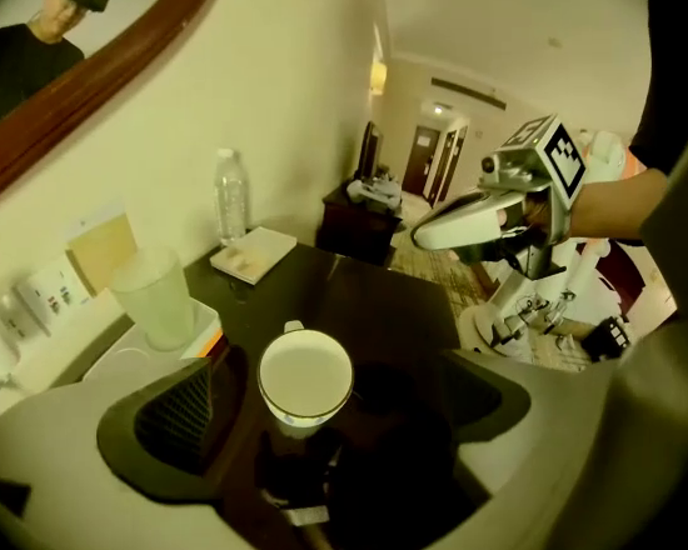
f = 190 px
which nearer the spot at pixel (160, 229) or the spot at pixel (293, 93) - the spot at pixel (160, 229)
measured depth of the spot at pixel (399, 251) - 215.1 cm
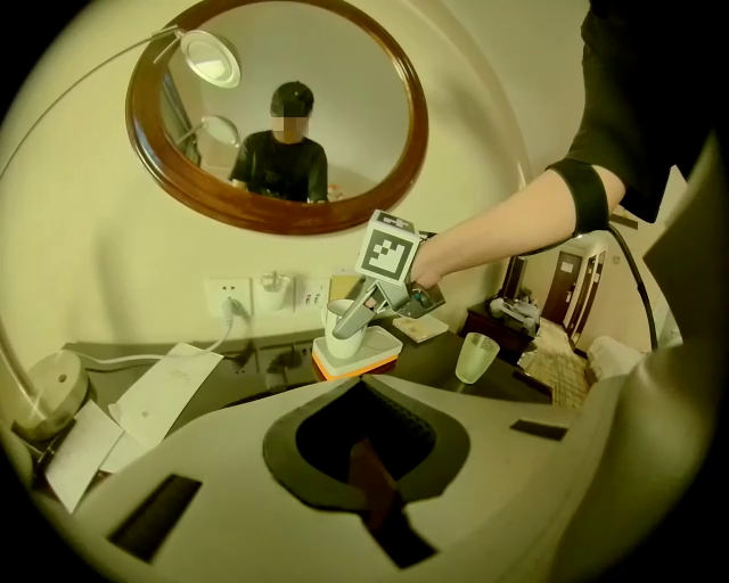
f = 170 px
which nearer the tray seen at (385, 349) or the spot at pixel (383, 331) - the tray seen at (385, 349)
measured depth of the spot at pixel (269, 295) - 31.0 cm
